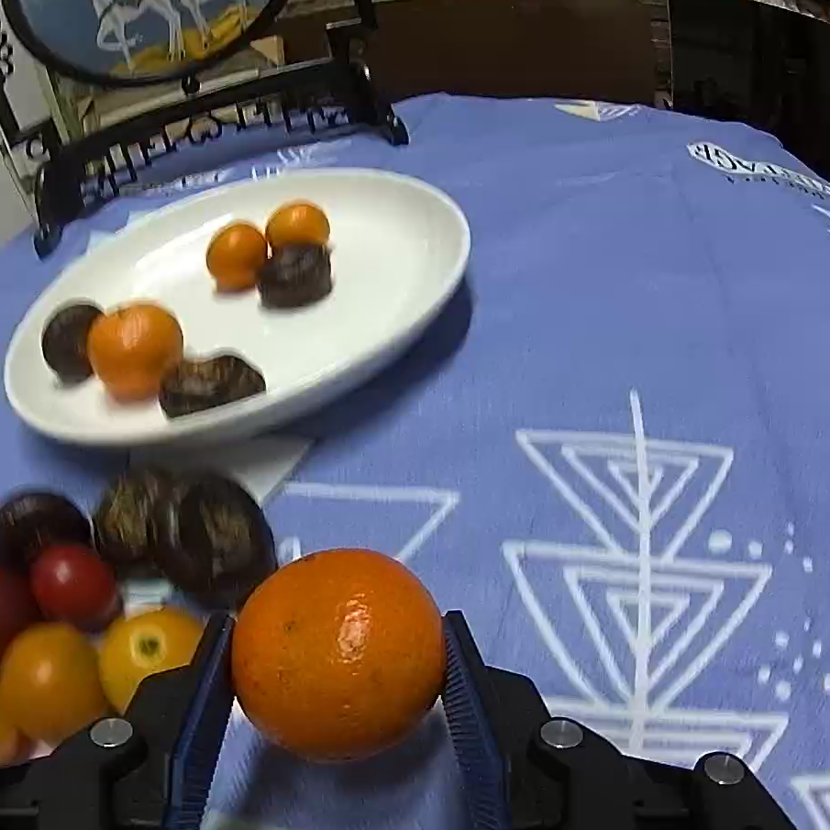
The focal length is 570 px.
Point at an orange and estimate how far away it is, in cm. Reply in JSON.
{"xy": [337, 638], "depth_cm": 9.9}
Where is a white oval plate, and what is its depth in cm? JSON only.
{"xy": [399, 237], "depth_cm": 29.6}
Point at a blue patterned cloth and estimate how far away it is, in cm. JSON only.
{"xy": [710, 477], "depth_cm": 17.2}
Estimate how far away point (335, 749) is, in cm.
10.0
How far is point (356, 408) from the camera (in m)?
0.232
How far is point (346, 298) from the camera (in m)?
0.276
